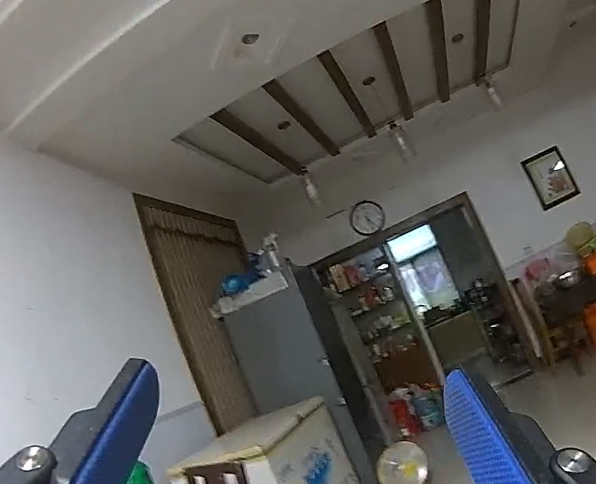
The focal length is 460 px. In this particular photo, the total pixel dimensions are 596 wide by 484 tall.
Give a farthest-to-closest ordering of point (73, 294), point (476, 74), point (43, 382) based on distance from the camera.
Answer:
1. point (476, 74)
2. point (73, 294)
3. point (43, 382)

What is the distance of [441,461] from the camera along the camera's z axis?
305.2 cm

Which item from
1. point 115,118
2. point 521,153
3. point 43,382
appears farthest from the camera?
point 521,153

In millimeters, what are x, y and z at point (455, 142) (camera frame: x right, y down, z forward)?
(1676, -1061, 4660)

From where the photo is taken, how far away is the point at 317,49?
255.4 cm

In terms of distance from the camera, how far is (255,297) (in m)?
3.302

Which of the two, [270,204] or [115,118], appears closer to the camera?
[115,118]

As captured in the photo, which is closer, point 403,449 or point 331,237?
point 403,449

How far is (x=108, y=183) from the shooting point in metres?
2.864

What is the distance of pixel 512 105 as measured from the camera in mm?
4478

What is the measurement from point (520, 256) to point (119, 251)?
3784 millimetres

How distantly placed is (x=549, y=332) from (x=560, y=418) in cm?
144.6

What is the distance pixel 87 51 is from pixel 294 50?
116.0 centimetres

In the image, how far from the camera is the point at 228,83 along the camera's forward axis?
99.73 inches

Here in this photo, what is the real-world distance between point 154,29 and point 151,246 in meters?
1.543

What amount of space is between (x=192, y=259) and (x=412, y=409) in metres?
2.506

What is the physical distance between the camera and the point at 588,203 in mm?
4148

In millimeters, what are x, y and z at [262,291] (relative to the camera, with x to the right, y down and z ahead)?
(-252, 358, 3288)

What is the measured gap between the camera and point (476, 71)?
375.4 cm

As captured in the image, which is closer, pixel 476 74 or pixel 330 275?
pixel 476 74

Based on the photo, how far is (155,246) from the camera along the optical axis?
3.057 meters

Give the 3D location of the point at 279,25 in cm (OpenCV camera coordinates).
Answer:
(-9.3, -112.2, 221.8)

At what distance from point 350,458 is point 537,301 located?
2420 mm
